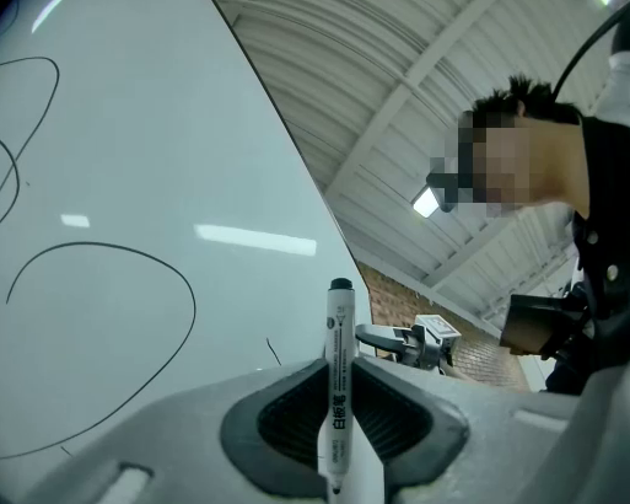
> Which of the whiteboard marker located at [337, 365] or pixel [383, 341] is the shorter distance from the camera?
the whiteboard marker located at [337, 365]
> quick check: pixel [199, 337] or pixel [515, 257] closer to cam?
pixel [199, 337]
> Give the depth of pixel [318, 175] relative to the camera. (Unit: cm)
about 157.8 cm
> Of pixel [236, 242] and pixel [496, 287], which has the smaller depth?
pixel [236, 242]
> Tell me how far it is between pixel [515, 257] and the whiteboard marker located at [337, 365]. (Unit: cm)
about 315.8 cm
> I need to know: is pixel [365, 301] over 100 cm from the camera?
no
